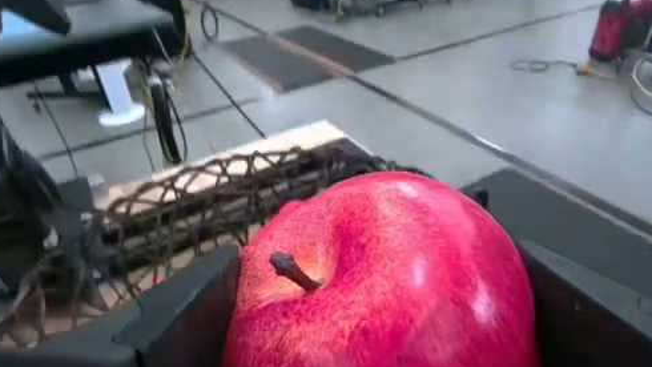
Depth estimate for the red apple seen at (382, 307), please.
8 cm
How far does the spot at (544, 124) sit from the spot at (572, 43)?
159 cm
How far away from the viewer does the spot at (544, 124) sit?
244 cm
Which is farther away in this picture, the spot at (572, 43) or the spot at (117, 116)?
the spot at (572, 43)
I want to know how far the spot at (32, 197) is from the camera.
35 cm
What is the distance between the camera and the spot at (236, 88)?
311 cm
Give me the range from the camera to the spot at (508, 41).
365 cm
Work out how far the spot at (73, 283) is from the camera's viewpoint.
38 cm
